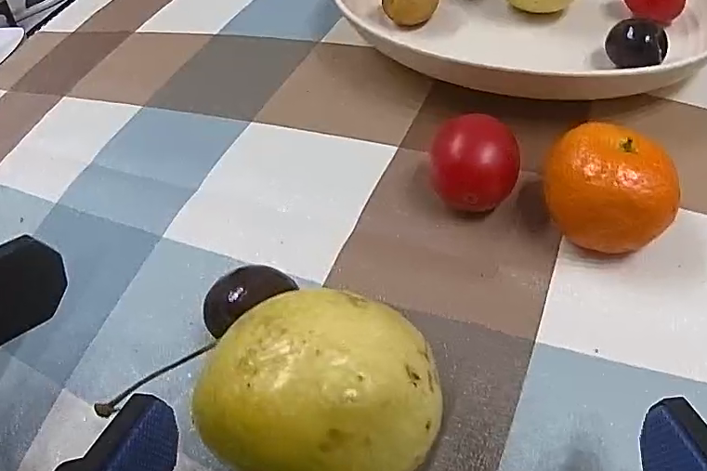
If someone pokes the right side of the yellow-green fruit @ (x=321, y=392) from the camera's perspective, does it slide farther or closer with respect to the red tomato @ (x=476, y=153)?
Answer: Farther.
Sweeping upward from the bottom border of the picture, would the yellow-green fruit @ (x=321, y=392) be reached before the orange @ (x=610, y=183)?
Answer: Yes.
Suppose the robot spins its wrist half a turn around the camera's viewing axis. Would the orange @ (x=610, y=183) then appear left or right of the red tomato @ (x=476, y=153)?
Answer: Left.
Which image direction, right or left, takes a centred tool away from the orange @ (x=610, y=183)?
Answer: Left.
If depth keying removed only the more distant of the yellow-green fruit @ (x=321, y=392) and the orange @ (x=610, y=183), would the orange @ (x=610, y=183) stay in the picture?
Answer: No.
